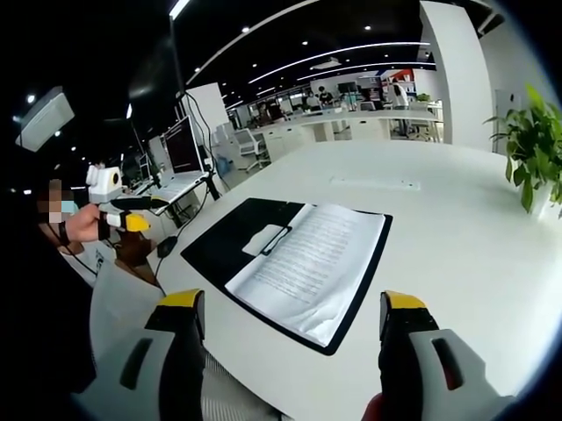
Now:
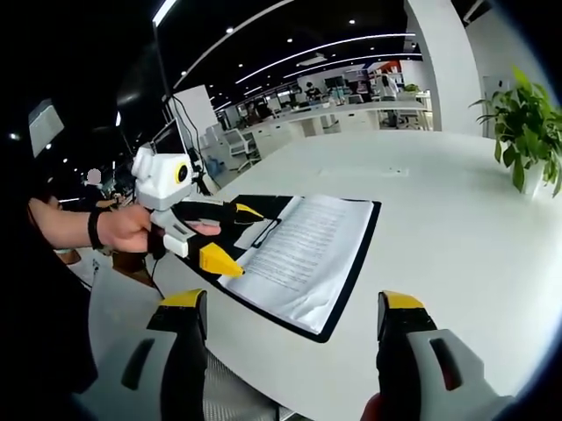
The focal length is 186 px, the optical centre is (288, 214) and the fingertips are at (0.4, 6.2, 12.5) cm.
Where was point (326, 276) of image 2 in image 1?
[336, 289]
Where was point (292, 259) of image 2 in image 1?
[303, 269]
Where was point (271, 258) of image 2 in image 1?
[281, 267]
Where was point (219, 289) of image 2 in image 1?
[227, 295]
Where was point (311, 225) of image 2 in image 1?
[322, 236]
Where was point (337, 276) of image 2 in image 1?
[347, 290]
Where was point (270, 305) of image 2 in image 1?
[279, 316]
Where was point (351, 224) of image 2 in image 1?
[363, 237]
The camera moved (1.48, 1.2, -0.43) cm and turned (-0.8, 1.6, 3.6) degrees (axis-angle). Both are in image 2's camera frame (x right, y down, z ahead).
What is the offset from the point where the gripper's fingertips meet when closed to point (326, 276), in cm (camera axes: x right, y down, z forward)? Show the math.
Match in image 1: (336, 289)
Lens distortion: small
With the camera's turn undone = (336, 289) rotated by (0.8, -1.6, -3.6) degrees = (335, 283)
Parallax in x = 335 - 326 = 9 px, too small to triangulate
Depth: about 26.5 cm
Right of the camera: about 5.7 cm
Down from the camera: about 9.3 cm
From the fingertips = (right, down, depth) - fingertips = (5.7, 9.3, 26.5) - (0.4, 6.2, 12.5) = (5.3, 3.1, 14.0) cm
If I closed now, would that point be between the fingertips? no
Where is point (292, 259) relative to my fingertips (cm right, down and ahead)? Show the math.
Match in image 1: (303, 269)
Lens distortion: small
With the camera's turn undone = (303, 269) rotated by (0.8, -1.6, -3.6) degrees = (301, 265)
Parallax in x = 301 - 292 = 9 px, too small to triangulate
Depth: about 31.8 cm
Right of the camera = (x - centre x) * depth / focal length = (292 - 288) * 31.8 / 186 = 0.7 cm
Down from the camera = (y - centre y) * depth / focal length = (259 - 214) * 31.8 / 186 = 7.7 cm
From the fingertips = (right, down, depth) - fingertips = (0.7, 7.7, 31.8) - (0.4, 6.2, 12.5) = (0.3, 1.5, 19.3) cm
If I closed now, would that point be between the fingertips? no
